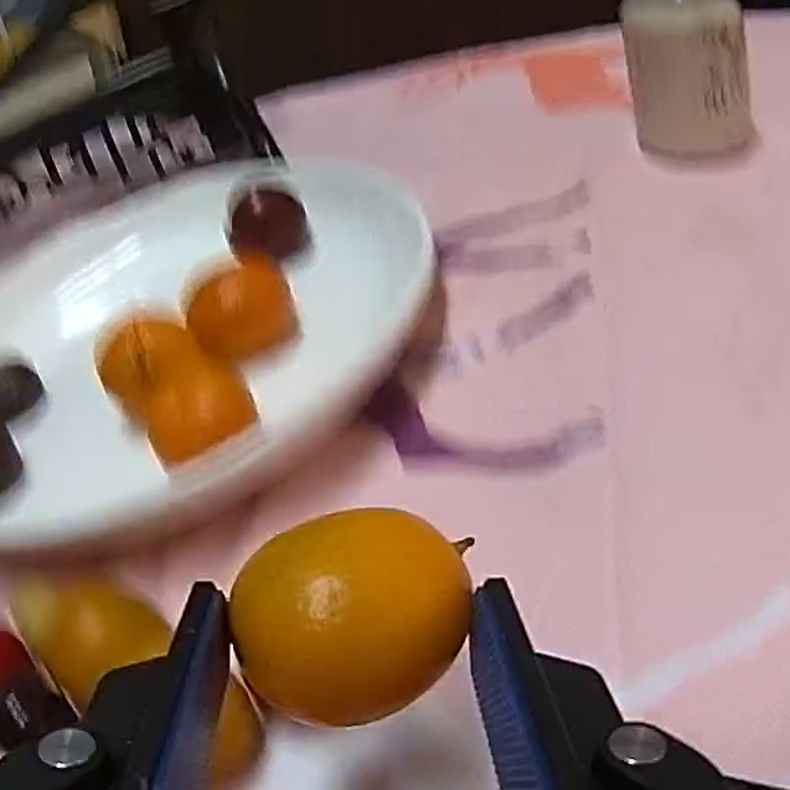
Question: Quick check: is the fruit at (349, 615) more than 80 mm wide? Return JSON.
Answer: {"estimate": false}

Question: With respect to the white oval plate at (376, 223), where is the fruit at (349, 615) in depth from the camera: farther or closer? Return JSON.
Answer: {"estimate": "closer"}

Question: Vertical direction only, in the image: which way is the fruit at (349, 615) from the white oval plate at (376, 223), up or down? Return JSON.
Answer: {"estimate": "down"}

